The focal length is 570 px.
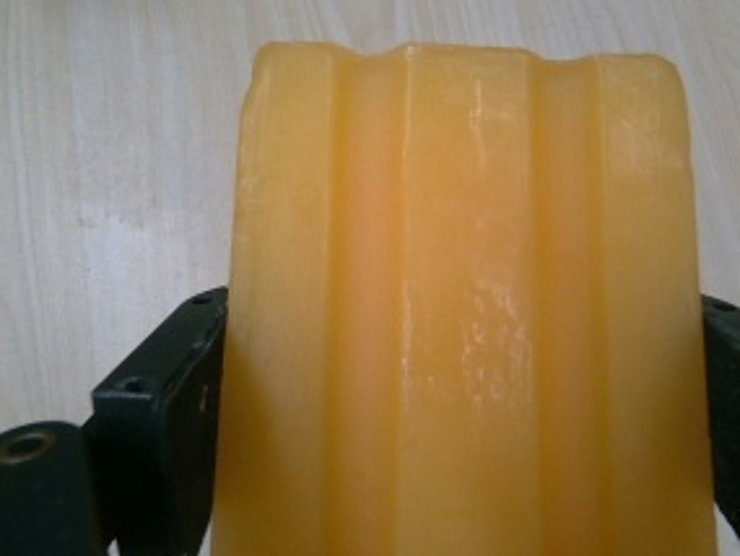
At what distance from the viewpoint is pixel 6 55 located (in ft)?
0.888

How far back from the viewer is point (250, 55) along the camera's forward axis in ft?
0.894

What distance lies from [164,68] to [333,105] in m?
0.220

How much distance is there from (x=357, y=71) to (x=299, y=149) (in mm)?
15

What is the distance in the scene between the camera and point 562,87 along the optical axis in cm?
8.4

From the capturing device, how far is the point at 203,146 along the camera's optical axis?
0.263m

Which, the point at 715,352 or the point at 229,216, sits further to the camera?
the point at 229,216

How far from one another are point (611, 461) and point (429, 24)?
0.827ft

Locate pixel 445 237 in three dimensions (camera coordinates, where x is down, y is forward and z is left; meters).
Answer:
(-0.006, 0.079, -0.011)

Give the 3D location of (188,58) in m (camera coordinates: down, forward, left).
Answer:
(-0.105, 0.272, 0.086)

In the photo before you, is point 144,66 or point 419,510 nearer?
point 419,510

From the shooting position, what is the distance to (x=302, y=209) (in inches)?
3.23

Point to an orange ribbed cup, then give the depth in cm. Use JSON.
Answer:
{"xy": [458, 326], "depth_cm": 7.7}

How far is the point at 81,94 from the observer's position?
0.876 feet

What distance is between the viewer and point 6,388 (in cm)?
24.0

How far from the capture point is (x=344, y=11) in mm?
278

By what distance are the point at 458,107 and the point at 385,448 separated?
1.95 inches

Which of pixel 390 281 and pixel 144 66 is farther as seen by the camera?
pixel 144 66
